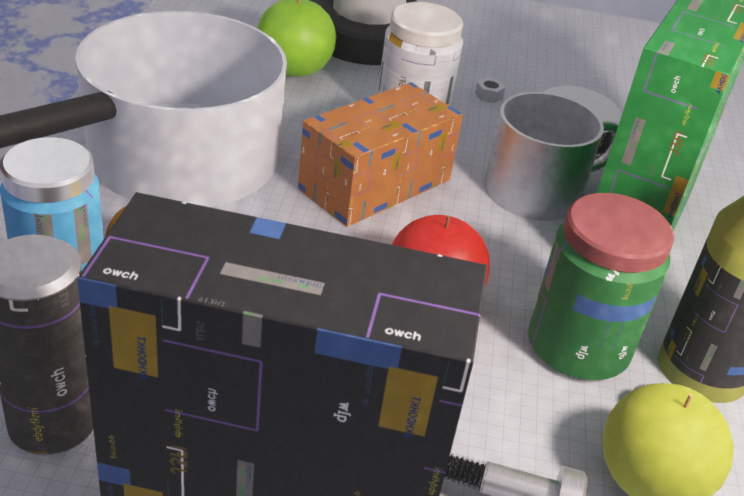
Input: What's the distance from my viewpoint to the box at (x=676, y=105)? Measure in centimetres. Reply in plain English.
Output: Estimated at 65.9cm.
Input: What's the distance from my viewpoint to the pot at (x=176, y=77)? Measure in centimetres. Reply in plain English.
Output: Approximately 87.9cm.
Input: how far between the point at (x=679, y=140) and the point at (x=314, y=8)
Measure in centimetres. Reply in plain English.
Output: About 41.1cm.
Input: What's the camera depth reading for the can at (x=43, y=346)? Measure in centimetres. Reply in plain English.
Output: About 51.3cm from the camera.
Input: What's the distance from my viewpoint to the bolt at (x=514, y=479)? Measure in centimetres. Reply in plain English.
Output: 56.3cm, roughly.
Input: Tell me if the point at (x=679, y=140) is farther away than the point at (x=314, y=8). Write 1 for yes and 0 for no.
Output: 0
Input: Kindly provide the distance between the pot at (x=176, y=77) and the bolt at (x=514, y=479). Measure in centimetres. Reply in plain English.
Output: I'd say 50.8cm.
